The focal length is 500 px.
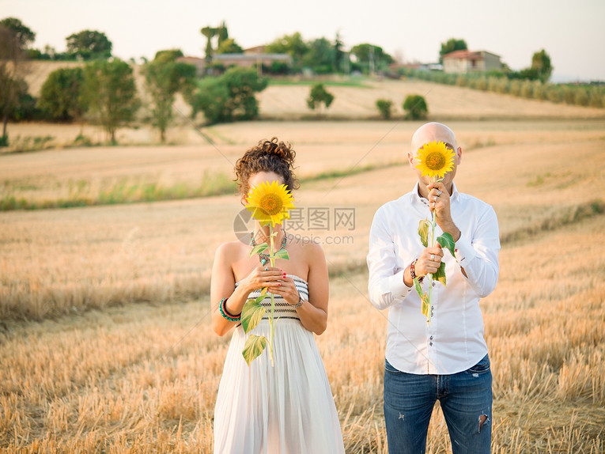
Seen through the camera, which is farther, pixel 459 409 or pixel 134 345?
pixel 134 345

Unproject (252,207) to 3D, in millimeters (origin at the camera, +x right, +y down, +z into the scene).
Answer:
(-245, -95, 2436)

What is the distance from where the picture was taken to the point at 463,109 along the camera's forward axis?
3116 cm

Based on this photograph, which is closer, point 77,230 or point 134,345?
point 134,345

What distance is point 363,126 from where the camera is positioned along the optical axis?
34161 millimetres

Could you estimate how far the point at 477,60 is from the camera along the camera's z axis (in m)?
27.9

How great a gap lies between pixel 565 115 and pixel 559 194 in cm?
869

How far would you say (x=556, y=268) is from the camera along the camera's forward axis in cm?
969

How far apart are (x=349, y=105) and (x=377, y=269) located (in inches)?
1405

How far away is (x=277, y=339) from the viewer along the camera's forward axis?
2.81 metres

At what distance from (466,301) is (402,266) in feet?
1.26

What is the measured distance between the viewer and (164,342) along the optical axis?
655 centimetres

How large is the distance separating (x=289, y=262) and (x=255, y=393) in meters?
0.74

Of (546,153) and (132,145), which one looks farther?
(132,145)

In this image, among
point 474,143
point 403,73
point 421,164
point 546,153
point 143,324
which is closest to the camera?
point 421,164

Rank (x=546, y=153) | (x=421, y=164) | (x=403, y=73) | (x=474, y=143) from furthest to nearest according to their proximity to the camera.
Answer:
1. (x=403, y=73)
2. (x=474, y=143)
3. (x=546, y=153)
4. (x=421, y=164)

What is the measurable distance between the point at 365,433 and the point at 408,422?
1470mm

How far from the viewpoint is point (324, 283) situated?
2.85m

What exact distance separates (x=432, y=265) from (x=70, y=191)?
18.7m

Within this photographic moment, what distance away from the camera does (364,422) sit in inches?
170

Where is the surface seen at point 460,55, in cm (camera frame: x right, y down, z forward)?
(892, -967, 2822)

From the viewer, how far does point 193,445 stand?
376 centimetres

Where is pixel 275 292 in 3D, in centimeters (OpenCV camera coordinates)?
(-13, 32, 247)
